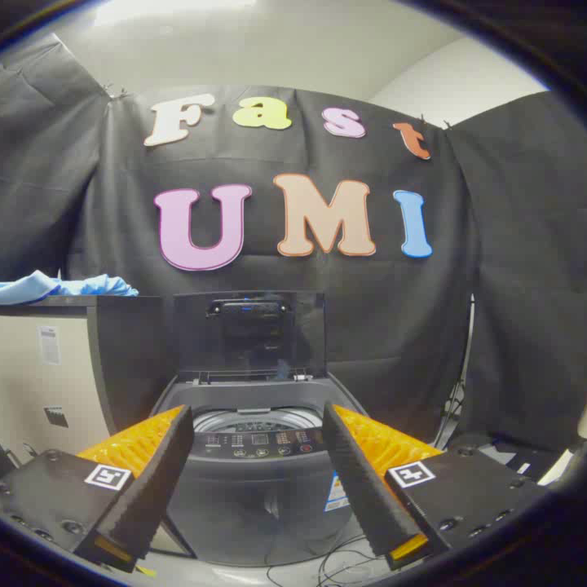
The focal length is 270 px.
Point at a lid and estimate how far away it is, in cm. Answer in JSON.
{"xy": [248, 333], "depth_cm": 59.0}
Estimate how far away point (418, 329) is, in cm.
84.4
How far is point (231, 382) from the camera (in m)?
0.573
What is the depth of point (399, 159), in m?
0.816
